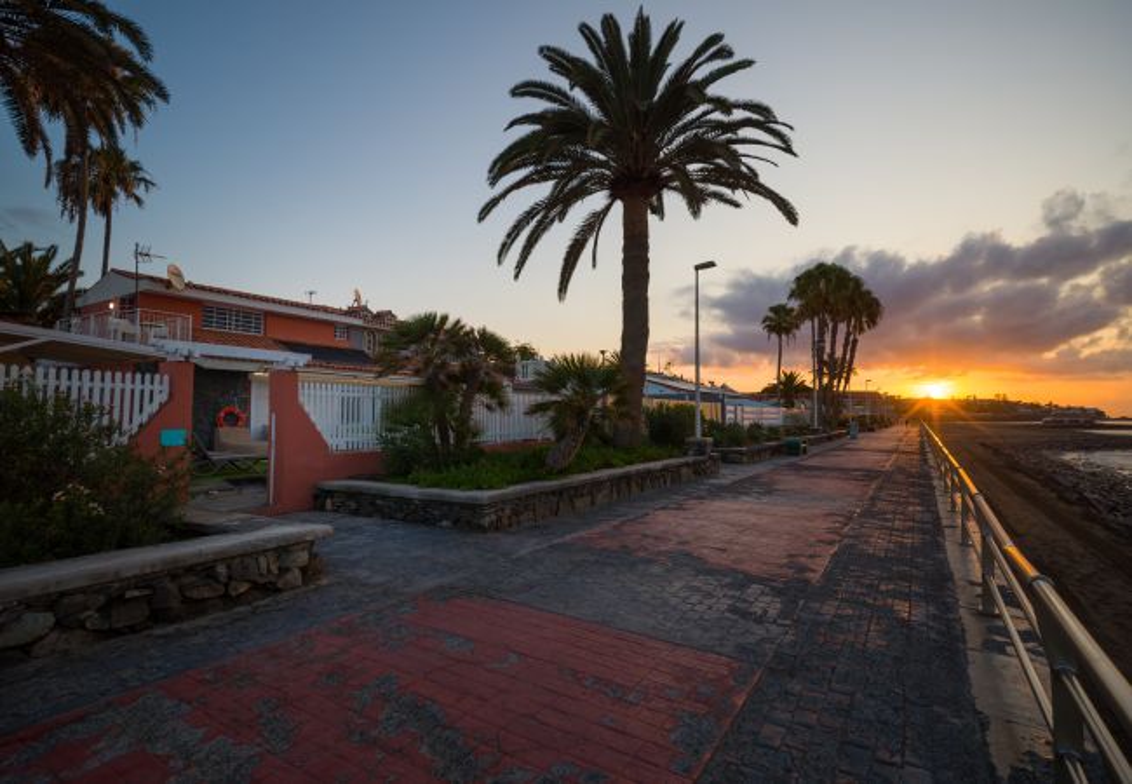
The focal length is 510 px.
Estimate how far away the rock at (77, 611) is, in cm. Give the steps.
Edge pixels: (55, 614), (105, 601)
Actual span ≈ 38.5 cm
Apparent span = sqrt((105 - 55)^2 + (614 - 601)^2) = 52 px
Distance from the camera = focal length * actual span / apparent span = 510 * 38.5 / 52 = 377.6 cm
